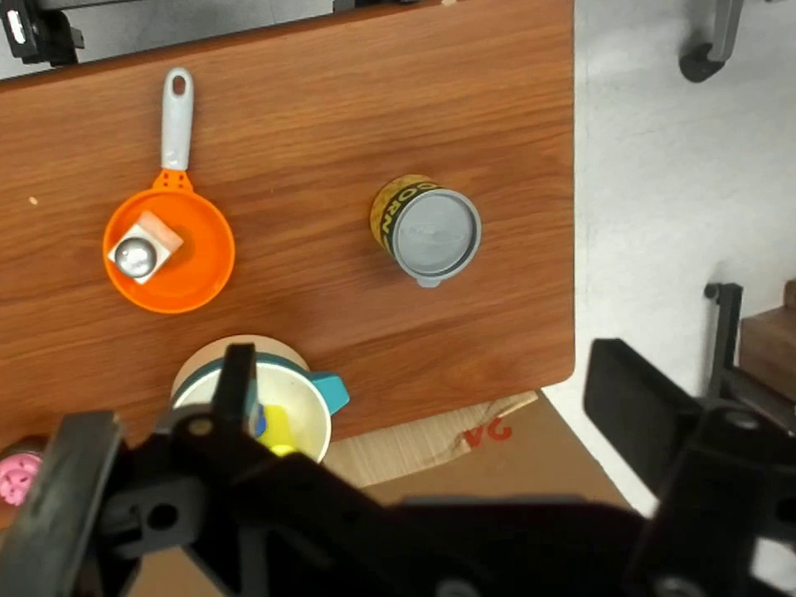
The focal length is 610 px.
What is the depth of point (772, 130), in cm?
136.1
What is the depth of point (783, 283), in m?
1.532
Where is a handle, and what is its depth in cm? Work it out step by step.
Position in the image: (177, 125)
Edge pixels: (175, 169), (179, 68)
Span in pixels = √((179 − 175)² + (169 − 68)²) = 101 px
Real span ≈ 6.3 cm
Depth = focal length × real span ÷ span in pixels = 610 × 6.3 ÷ 101 = 38.0 cm
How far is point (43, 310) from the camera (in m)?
0.453
